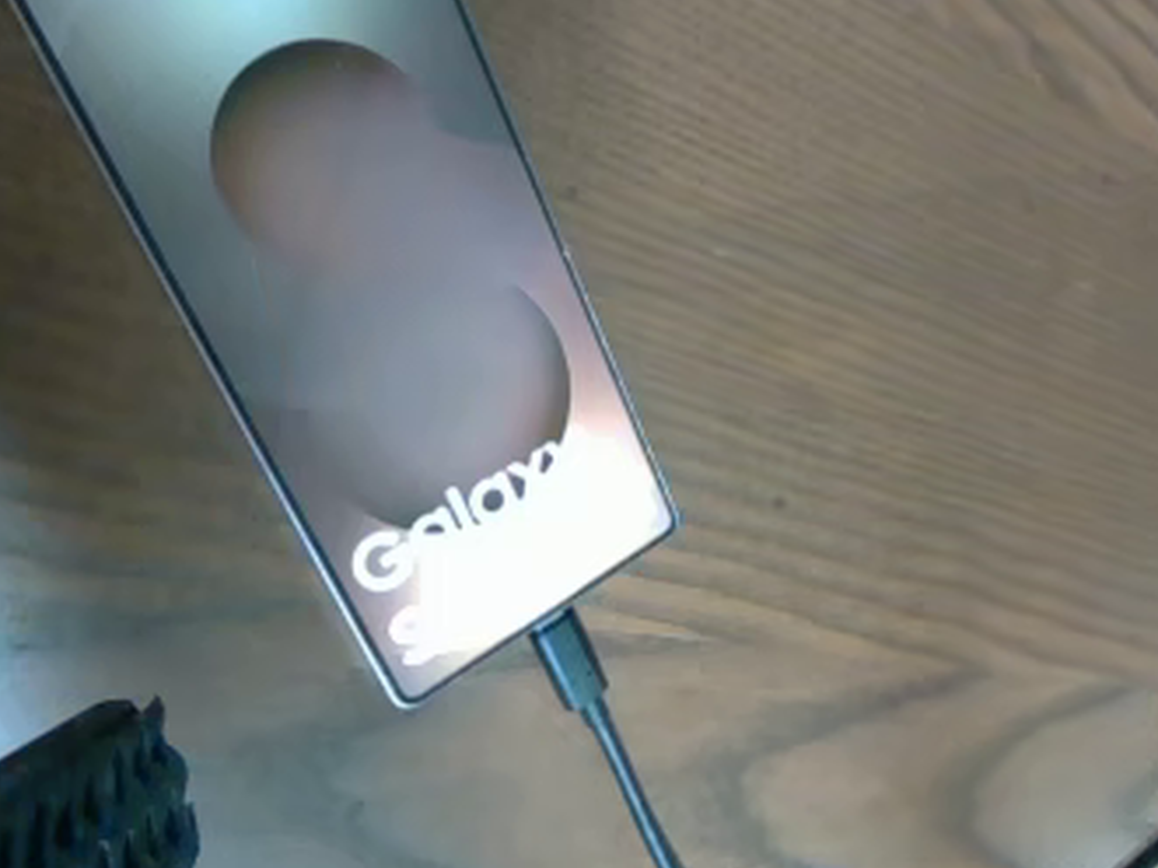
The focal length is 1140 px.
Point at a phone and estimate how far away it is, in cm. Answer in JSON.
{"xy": [253, 29], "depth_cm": 21.5}
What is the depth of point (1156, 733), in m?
0.418
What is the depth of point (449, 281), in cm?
24.1
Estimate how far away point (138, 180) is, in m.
0.208
